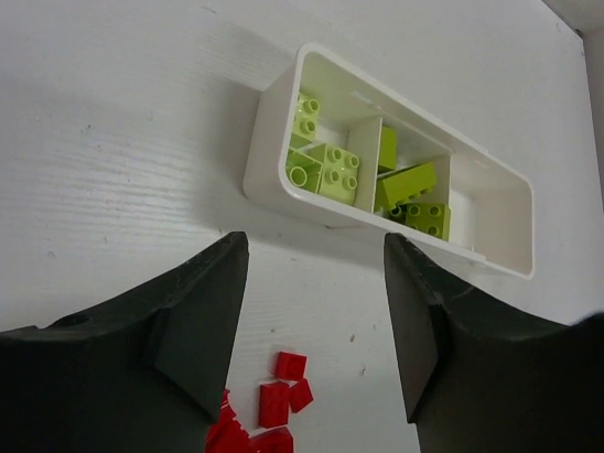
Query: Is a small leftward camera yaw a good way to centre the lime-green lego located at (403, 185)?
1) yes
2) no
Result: 2)
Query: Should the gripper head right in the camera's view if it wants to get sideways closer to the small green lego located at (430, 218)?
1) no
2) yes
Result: 2)
